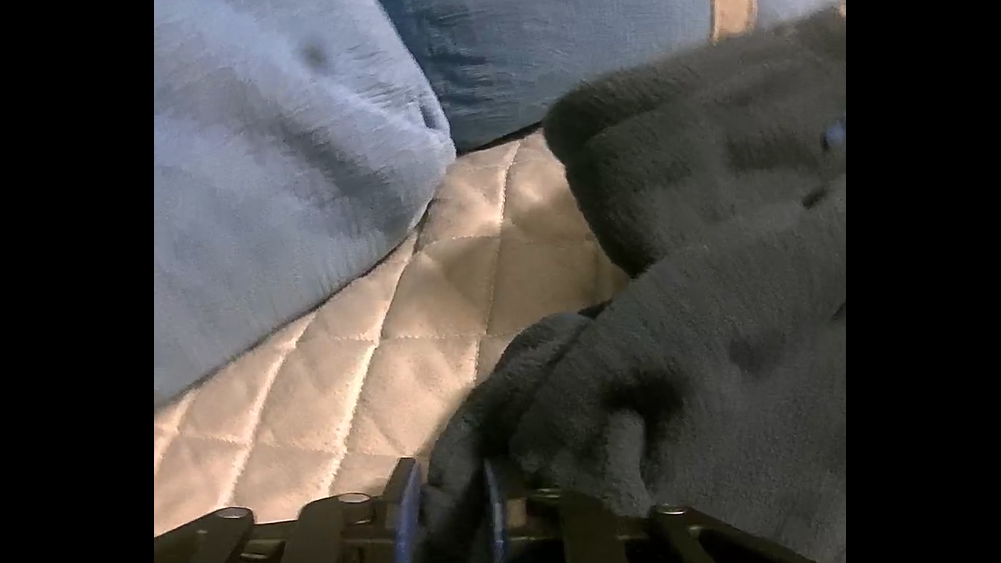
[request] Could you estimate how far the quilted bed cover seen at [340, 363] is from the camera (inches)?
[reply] Looks like 8.2 inches.
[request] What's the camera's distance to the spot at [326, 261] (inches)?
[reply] The camera is 9.6 inches from the spot at [326, 261].
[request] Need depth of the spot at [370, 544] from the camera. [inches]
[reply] It's 3.5 inches away.
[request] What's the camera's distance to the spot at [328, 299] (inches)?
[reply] It's 9.9 inches away.
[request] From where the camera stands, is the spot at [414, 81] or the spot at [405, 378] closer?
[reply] The nearer one is the spot at [405, 378].
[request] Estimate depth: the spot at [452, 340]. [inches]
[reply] It's roughly 7.9 inches from the lens.
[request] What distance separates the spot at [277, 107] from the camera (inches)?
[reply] About 8.0 inches.
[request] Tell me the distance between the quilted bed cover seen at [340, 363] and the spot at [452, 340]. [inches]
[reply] The distance is about 1.8 inches.
